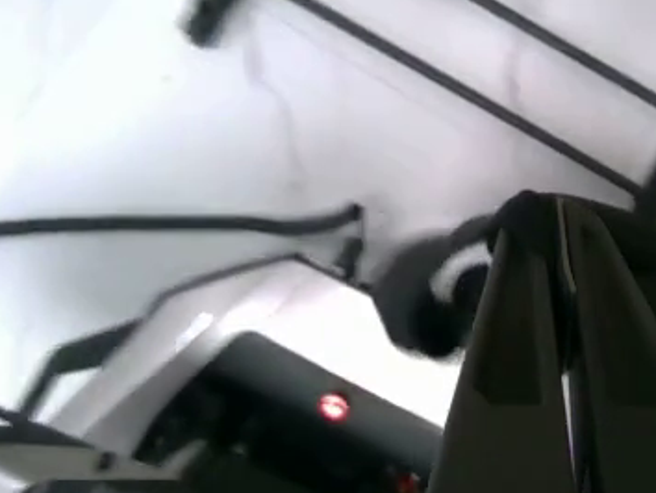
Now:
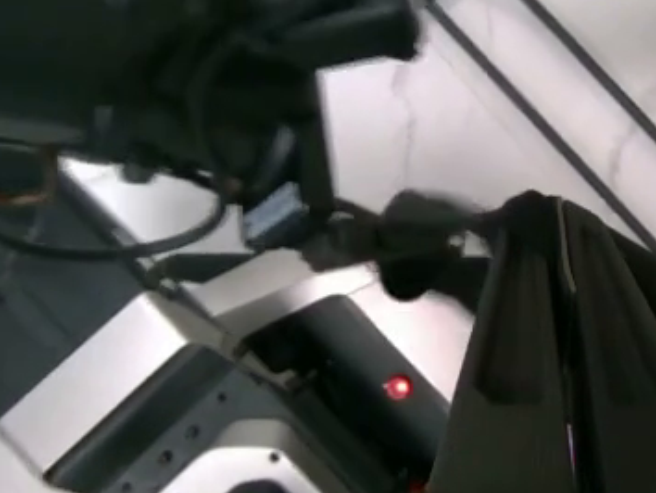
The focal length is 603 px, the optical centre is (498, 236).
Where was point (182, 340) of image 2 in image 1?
[23, 484]
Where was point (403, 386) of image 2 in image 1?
[337, 401]
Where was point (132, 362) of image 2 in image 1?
out of view
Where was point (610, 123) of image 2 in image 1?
[494, 40]
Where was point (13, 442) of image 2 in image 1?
out of view
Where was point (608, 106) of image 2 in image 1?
[486, 22]
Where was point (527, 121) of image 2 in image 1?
[405, 67]
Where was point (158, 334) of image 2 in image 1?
out of view
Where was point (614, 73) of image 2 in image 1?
out of view
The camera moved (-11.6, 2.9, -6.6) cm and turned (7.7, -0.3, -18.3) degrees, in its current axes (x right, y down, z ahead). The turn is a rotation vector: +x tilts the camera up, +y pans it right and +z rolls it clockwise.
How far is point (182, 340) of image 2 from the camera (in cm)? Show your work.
Same point in image 1: (23, 484)
Lens distortion: too large to triangulate
Depth ≈ 41.9 cm
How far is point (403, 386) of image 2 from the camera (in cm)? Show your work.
Same point in image 1: (337, 401)
Lens distortion: small
With the camera's turn undone = (337, 401) rotated by (-7.7, 0.3, 18.3) degrees = (275, 428)
Parallax in x = 275 − 403 = -128 px
Pixels from centre = 275 − 498 = -223 px
Depth = (focal length × move right − pixels from centre × move ahead) ÷ parallax = (603 × (-11.6) − (-223) × (-6.6)) ÷ (-128) = (-6994.8 − 1471.8) ÷ (-128) = -8466.6 ÷ (-128) = 66.1 cm
